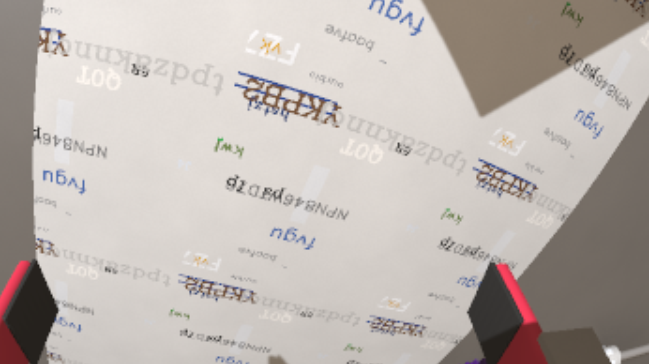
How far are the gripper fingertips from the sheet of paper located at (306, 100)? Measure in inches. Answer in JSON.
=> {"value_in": 2.5}
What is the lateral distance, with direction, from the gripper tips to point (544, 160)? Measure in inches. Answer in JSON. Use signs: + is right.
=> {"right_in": 4.1}
